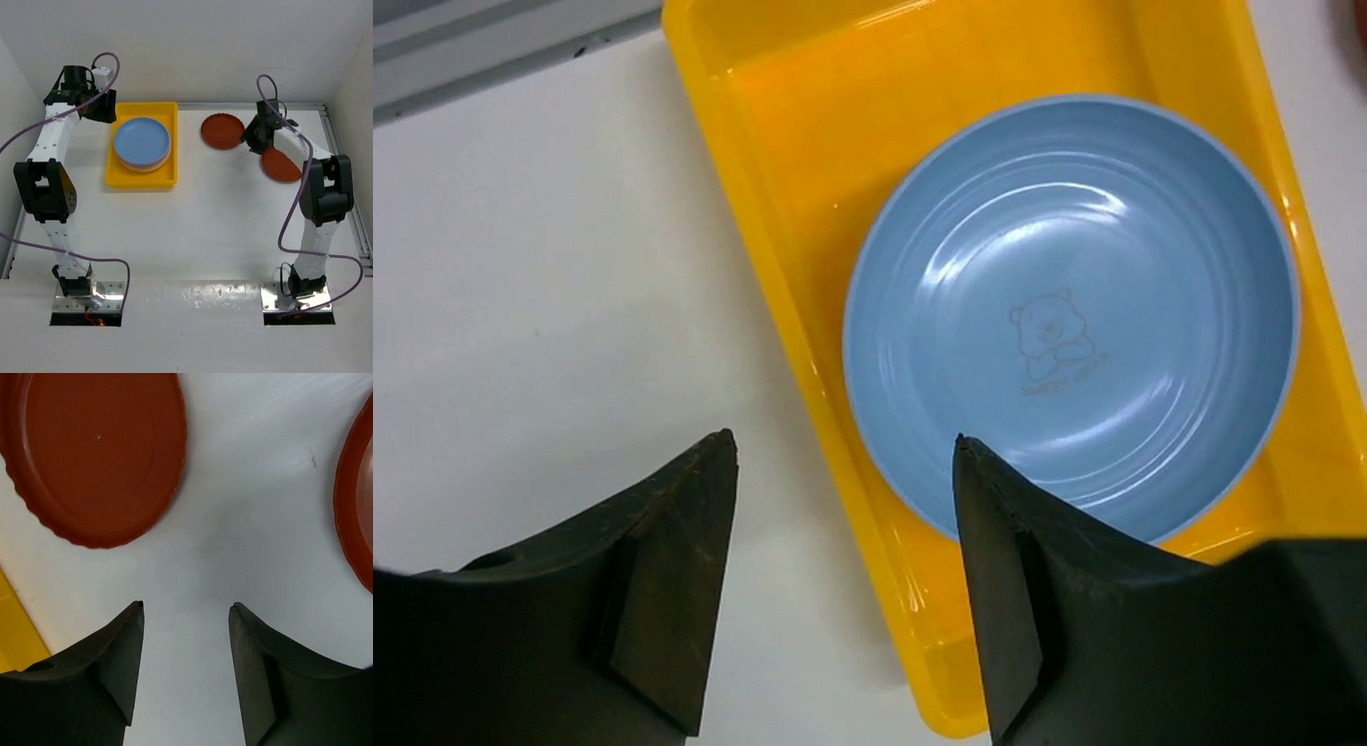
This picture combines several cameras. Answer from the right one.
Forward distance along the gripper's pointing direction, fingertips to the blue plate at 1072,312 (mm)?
120 millimetres
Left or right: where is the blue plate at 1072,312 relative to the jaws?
Right
